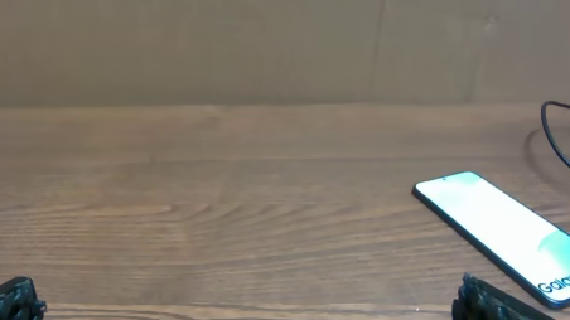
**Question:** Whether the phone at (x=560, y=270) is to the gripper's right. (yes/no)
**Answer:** Yes

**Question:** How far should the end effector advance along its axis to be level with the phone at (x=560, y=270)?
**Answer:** 169 mm

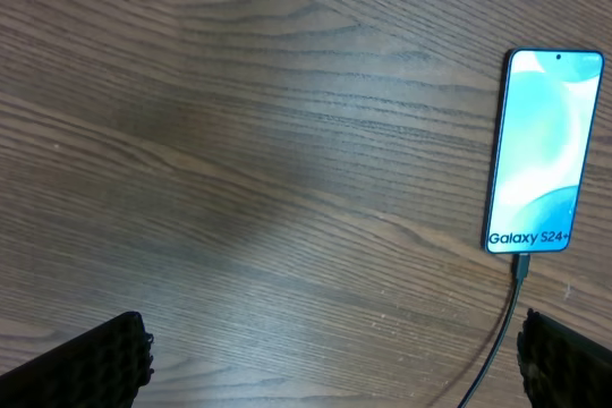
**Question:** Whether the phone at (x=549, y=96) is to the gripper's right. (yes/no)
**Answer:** Yes

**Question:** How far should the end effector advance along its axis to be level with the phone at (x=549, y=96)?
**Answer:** 210 mm

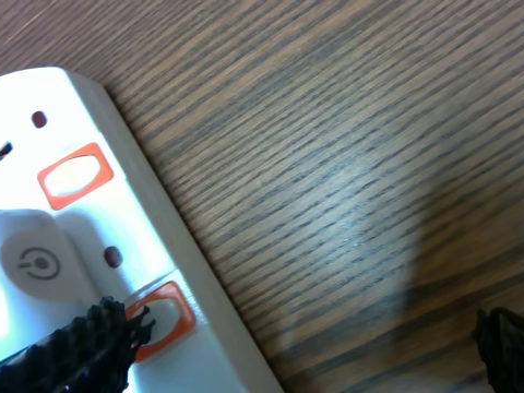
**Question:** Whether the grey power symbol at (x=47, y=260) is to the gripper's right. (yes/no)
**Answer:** No

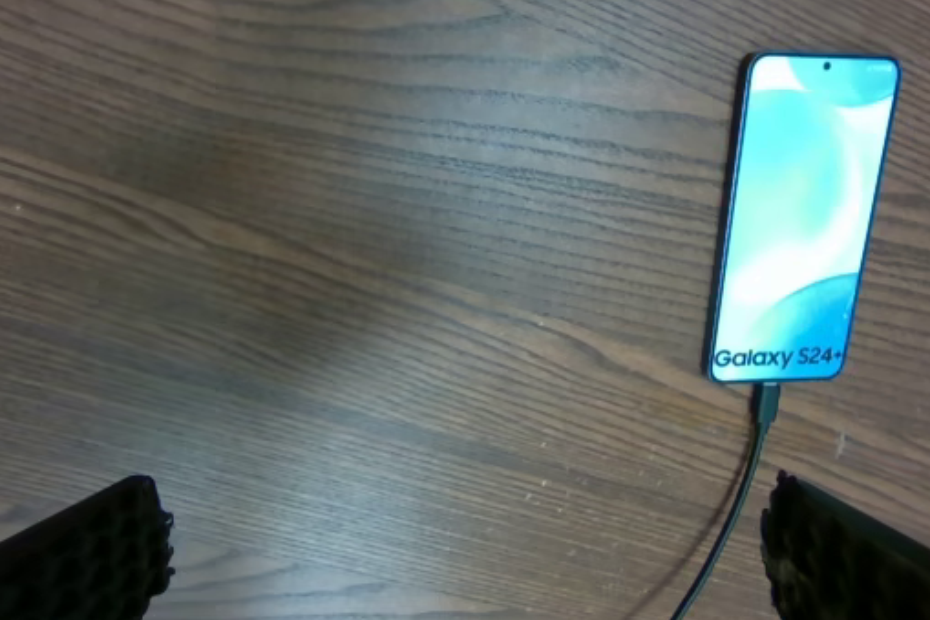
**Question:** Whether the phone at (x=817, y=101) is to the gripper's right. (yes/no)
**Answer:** Yes

